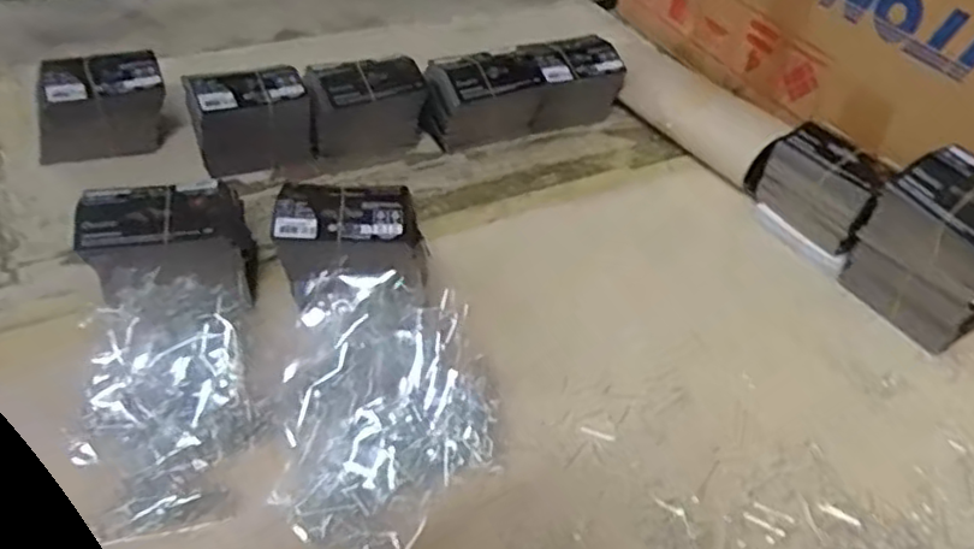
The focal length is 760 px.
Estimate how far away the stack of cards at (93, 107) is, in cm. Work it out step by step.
Endpoints: (36, 97), (165, 97)
True span ~ 12.0 cm
Apparent span = 165 - 36 = 129 px
Depth = focal length * true span / apparent span = 760 * 12.0 / 129 = 70.7 cm
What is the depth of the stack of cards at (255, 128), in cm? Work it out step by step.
Endpoints: (193, 128), (312, 110)
True span ~ 11.3 cm
Apparent span = sqrt((312 - 193)**2 + (128 - 110)**2) = 120 px
Depth = focal length * true span / apparent span = 760 * 11.3 / 120 = 71.6 cm
